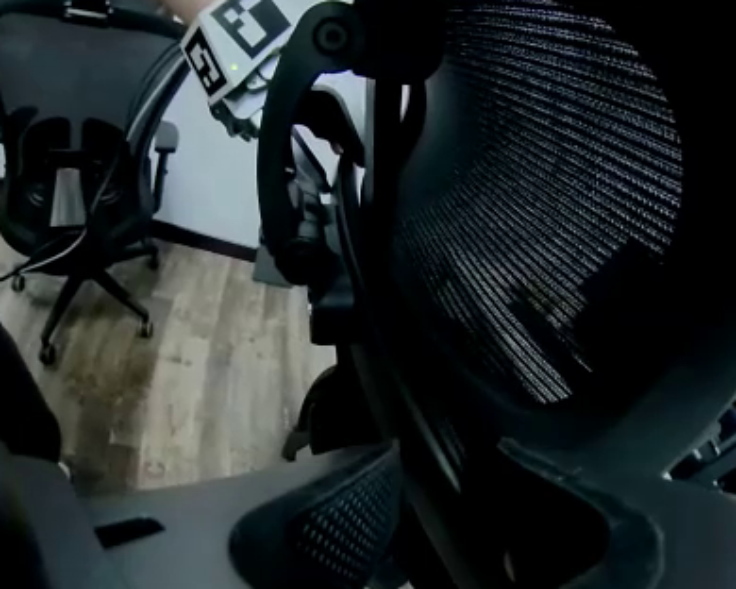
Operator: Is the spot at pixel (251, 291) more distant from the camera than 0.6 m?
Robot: yes
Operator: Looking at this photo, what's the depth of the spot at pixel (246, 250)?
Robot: Estimated at 1.55 m.
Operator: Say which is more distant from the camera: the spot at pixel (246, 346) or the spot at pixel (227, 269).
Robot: The farther one is the spot at pixel (227, 269).
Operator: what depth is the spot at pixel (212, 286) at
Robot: 1.37 m or so.
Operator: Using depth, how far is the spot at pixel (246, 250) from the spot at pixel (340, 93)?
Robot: My estimate is 1.45 m.
